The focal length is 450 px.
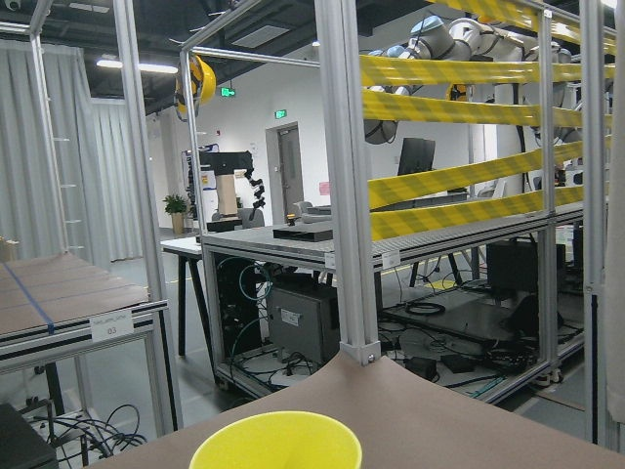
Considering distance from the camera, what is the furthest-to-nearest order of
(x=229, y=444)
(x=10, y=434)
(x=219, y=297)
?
1. (x=219, y=297)
2. (x=10, y=434)
3. (x=229, y=444)

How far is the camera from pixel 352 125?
46.1 centimetres

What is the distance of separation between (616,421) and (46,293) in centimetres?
127.4

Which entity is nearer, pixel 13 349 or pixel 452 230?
pixel 13 349

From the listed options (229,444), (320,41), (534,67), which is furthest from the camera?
(534,67)

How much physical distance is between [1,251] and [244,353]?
1.263 meters

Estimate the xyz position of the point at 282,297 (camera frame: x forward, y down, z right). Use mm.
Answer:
(2244, 303, -148)

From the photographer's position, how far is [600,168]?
821mm

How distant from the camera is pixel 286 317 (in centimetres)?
223.9

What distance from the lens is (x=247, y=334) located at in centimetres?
251.8

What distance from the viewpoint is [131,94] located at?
92.4 centimetres

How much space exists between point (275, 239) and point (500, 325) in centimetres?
151.3

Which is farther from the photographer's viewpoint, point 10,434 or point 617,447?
point 10,434

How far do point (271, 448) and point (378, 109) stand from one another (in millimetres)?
1295

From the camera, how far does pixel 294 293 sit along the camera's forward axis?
216.1cm

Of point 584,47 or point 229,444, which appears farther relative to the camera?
point 584,47

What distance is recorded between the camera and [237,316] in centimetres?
247.2

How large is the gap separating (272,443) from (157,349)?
82.0cm

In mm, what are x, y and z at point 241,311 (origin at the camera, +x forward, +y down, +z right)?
(2485, 411, -389)

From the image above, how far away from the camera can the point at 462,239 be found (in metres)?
1.646

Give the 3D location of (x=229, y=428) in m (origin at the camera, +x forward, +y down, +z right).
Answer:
(0.230, 0.098, -0.042)

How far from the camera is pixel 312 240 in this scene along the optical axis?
5.789 ft

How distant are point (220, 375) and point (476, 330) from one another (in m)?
1.433
